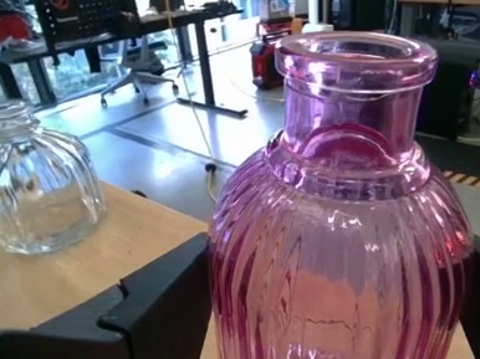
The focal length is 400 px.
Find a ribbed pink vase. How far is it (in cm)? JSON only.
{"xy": [337, 266], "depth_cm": 7.8}
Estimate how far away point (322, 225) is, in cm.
8.0
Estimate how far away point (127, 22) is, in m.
2.117
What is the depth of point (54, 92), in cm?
335.2
